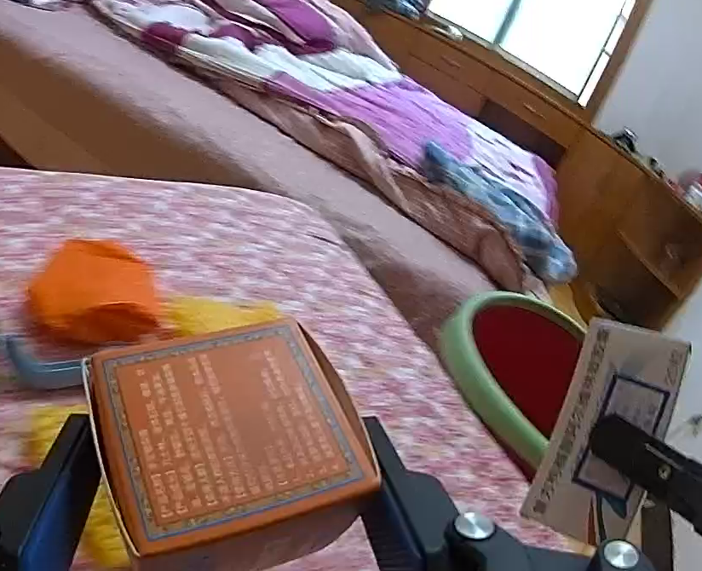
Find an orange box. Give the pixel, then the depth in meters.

(233,423), 0.096 m

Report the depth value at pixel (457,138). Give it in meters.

I'd estimate 1.651 m.

